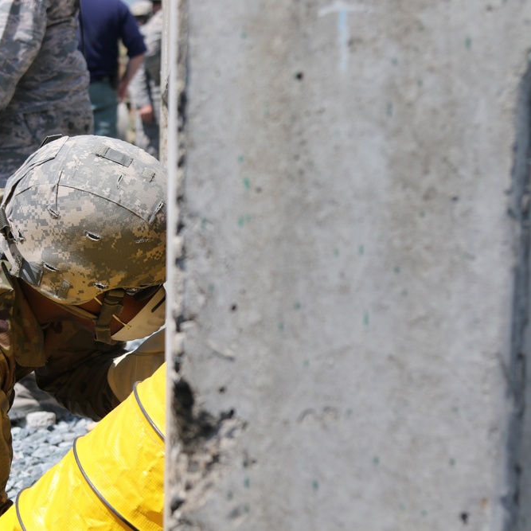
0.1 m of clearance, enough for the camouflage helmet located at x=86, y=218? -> no
